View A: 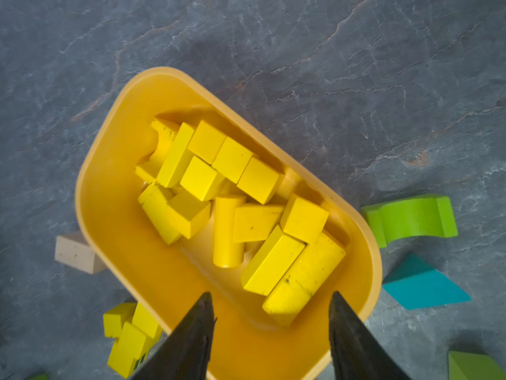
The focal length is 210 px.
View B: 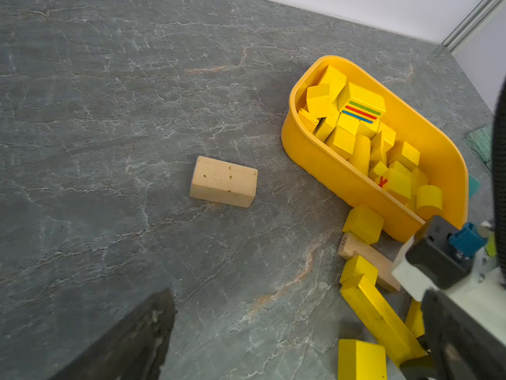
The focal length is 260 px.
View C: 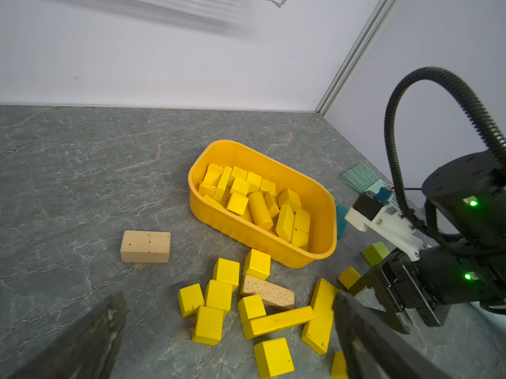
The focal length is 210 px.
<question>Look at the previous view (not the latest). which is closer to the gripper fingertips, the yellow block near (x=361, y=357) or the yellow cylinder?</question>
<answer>yellow block</answer>
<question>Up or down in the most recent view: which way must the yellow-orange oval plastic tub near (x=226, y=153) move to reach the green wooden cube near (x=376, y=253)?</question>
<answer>down</answer>
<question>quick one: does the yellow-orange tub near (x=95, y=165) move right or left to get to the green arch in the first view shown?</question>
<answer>right</answer>
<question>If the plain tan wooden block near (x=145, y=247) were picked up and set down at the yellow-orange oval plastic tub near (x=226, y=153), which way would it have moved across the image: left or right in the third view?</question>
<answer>right</answer>
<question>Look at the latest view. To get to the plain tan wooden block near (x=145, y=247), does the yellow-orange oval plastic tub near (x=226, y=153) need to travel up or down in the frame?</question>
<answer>down</answer>
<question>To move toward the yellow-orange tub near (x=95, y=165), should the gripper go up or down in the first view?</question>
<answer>up</answer>
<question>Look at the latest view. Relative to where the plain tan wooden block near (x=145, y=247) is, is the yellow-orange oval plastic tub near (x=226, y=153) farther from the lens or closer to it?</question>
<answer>farther</answer>
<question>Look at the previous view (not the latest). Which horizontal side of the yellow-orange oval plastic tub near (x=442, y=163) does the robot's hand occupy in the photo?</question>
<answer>left</answer>
